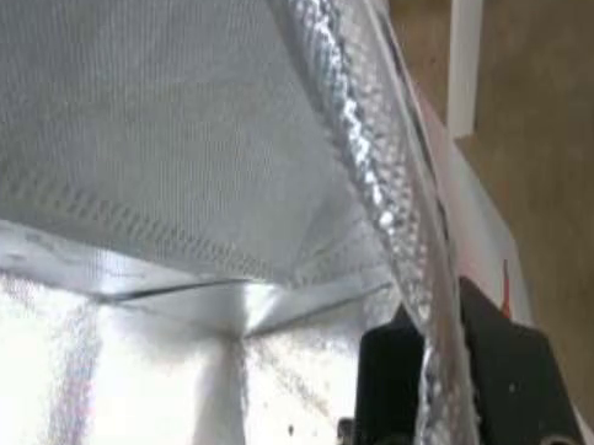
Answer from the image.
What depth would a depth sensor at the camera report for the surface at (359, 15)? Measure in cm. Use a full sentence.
The camera sees the surface at (359, 15) at a depth of 10.1 centimeters.

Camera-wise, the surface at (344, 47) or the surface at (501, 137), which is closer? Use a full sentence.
Of the surface at (344, 47) and the surface at (501, 137), the one in front from the camera's view is the surface at (344, 47).

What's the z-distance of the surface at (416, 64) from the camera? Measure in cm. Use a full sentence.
Looking through the camera, the surface at (416, 64) is about 129.0 centimeters away.

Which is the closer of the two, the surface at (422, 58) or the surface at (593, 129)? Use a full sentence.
The surface at (422, 58) and the surface at (593, 129) differ in depth, and the closer of them is the surface at (593, 129).

